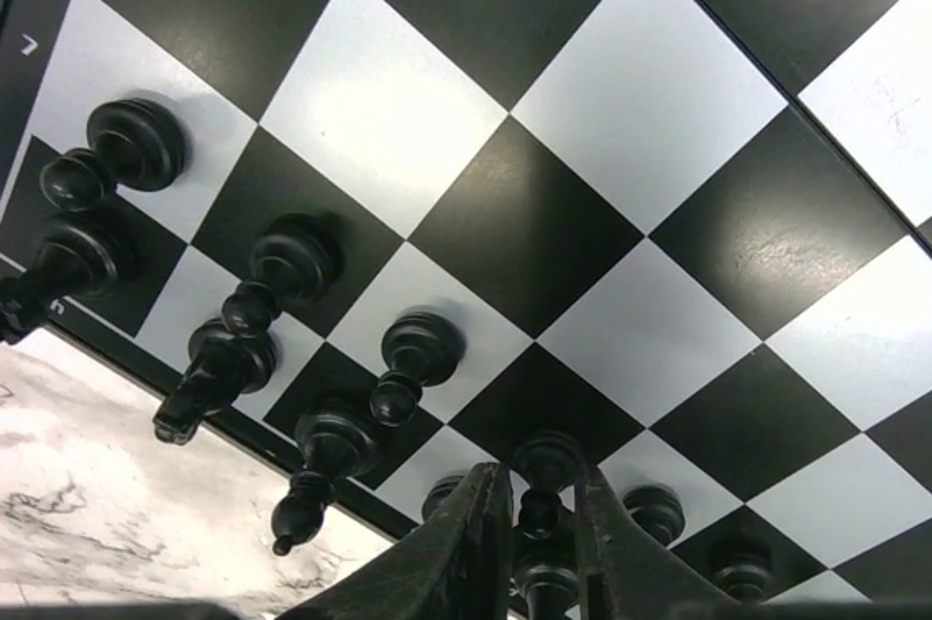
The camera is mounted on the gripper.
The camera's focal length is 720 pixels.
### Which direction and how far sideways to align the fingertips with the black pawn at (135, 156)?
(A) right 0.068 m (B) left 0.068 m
(B)

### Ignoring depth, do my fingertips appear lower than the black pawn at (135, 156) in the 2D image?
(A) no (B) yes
(B)

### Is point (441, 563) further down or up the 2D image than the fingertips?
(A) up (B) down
(B)

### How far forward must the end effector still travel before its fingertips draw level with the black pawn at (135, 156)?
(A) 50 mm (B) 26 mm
(B)

